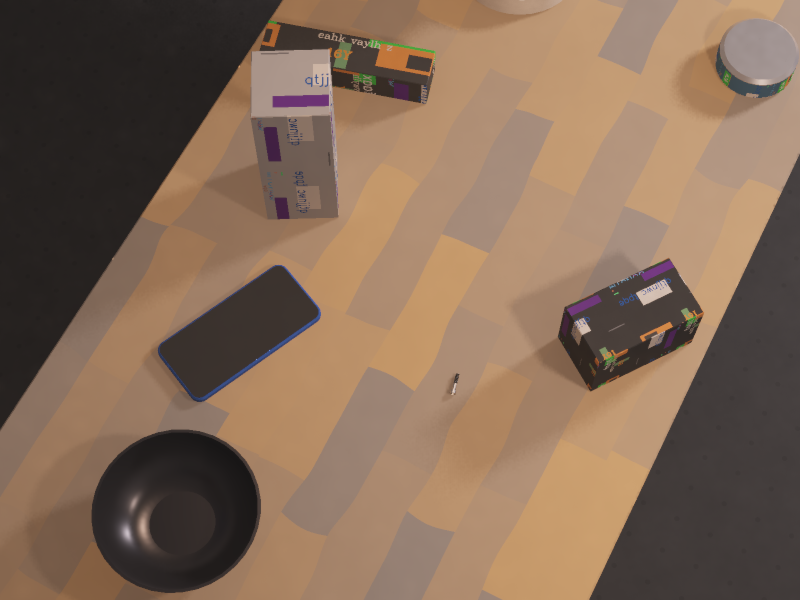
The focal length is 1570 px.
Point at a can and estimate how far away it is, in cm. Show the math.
Position in the image: (756, 58)
Opposite edges: (744, 95), (769, 20)
Size in pixels = √((769 − 744)² + (95 − 20)²) = 79 px
Actual size ≈ 8.8 cm
Distance from the camera = focal length × actual size ÷ size in pixels = 1570 × 8.8 ÷ 79 = 174.9 cm
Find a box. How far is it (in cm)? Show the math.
Position in the image: (629, 324)
Opposite edges: (568, 353), (691, 293)
Size in pixels = √((691 − 568)² + (353 − 293)²) = 137 px
Actual size ≈ 13.4 cm
Distance from the camera = focal length × actual size ÷ size in pixels = 1570 × 13.4 ÷ 137 = 153.6 cm
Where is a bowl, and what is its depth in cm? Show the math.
Position in the image: (176, 511)
Opposite edges: (92, 511), (260, 511)
Size in pixels = 260 − 92 = 168 px
Actual size ≈ 15.6 cm
Distance from the camera = focal length × actual size ÷ size in pixels = 1570 × 15.6 ÷ 168 = 145.8 cm
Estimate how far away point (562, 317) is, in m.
1.537
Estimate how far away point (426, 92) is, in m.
1.673
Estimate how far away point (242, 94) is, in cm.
170.1
